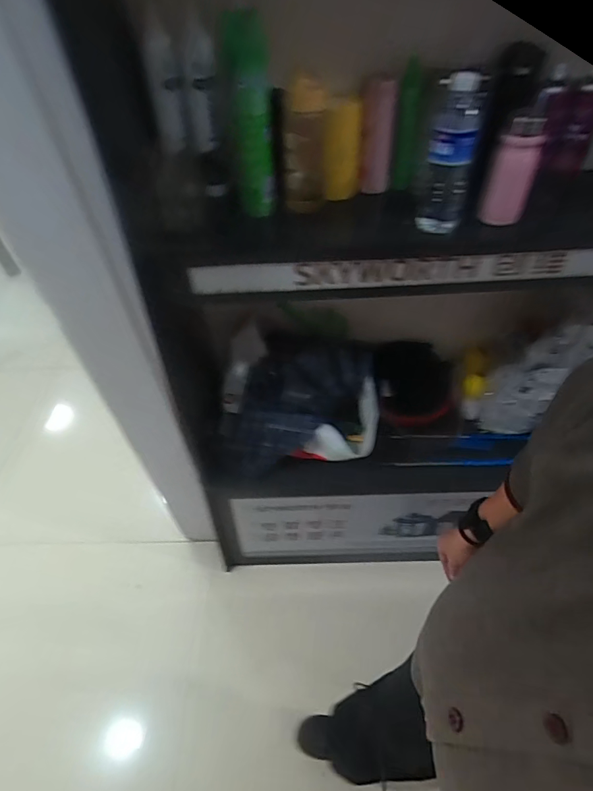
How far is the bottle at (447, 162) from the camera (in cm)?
68.7
